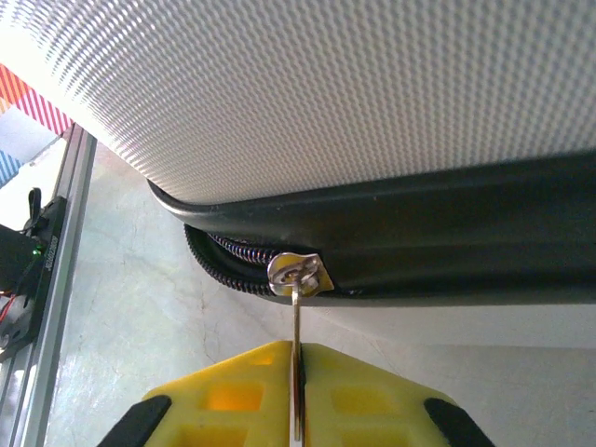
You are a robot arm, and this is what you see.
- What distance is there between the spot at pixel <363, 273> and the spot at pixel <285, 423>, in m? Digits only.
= 0.037
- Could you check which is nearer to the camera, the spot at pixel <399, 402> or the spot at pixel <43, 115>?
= spot at pixel <399, 402>
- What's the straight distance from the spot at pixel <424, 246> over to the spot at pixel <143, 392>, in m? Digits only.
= 0.225
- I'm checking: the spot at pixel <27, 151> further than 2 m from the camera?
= no
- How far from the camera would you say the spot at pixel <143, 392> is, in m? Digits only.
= 0.231
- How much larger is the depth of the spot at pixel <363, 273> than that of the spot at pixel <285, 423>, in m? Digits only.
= 0.026
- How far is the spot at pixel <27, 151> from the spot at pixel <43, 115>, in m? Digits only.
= 0.078
